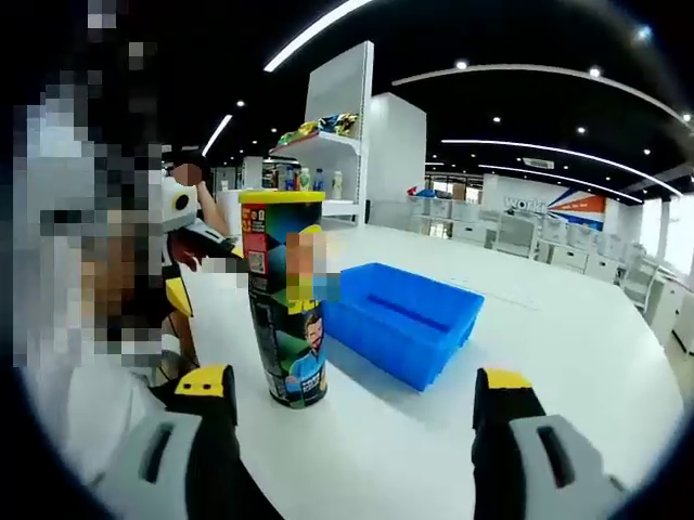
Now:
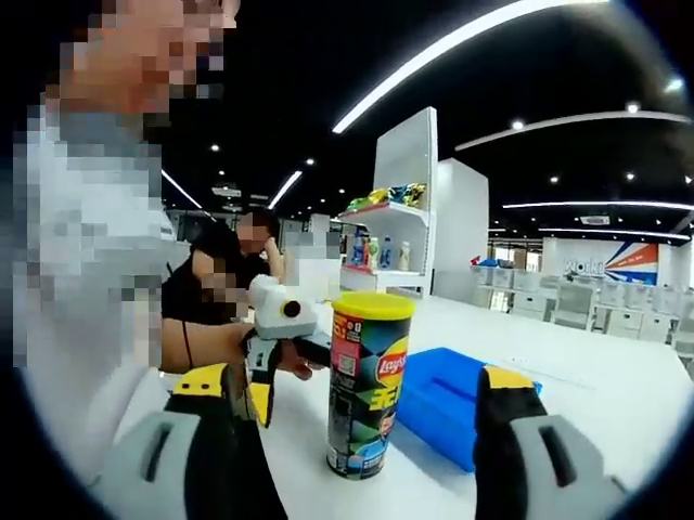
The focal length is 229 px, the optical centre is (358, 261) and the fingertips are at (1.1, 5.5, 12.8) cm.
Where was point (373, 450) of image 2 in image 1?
[307, 367]
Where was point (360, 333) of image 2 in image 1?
[264, 221]
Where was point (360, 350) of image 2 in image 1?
[266, 241]
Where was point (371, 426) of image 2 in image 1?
[296, 335]
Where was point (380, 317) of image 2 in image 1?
[283, 201]
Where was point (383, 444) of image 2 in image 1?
[316, 360]
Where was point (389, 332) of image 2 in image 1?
[296, 218]
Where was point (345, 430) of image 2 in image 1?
[271, 344]
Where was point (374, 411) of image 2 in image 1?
[294, 315]
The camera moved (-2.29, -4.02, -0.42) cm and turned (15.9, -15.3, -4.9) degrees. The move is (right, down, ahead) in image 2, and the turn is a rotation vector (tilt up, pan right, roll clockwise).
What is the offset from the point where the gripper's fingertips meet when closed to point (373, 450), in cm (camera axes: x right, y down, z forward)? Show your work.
Match in image 1: (307, 367)
Lens distortion: too large to triangulate
Estimated depth ≈ 16.1 cm
Right of the camera ≈ 1.4 cm
Down from the camera ≈ 17.9 cm
From the fingertips = (right, down, depth) − fingertips = (1.4, 17.9, 16.1) − (1.1, 5.5, 12.8) = (0.3, 12.4, 3.3) cm
Is that point where the fingertips would close? no
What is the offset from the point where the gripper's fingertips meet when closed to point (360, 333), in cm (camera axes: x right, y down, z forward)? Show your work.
Match in image 1: (264, 221)
Lens distortion: too large to triangulate
Estimated depth ≈ 15.8 cm
Right of the camera = (x − centre x) × depth ÷ focal length = (360 − 358) × 15.8 ÷ 229 = 0.1 cm
Down from the camera = (y − centre y) × depth ÷ focal length = (333 − 261) × 15.8 ÷ 229 = 5.0 cm
From the fingertips = (right, down, depth) − fingertips = (0.1, 5.0, 15.8) − (1.1, 5.5, 12.8) = (-1.0, -0.5, 3.0) cm
Is that point where the fingertips would close? no
